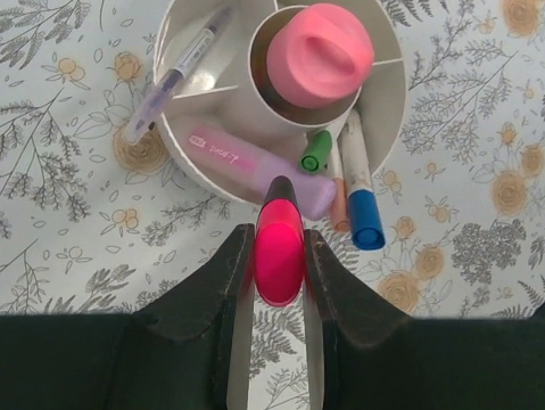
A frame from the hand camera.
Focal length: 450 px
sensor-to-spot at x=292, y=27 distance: 18.5 centimeters.
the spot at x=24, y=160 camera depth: 29.3 centimeters.
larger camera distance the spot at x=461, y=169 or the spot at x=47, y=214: The spot at x=461, y=169.
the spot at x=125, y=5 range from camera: 30.6 centimeters.
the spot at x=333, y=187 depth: 23.3 centimeters.
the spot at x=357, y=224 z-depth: 21.5 centimeters.
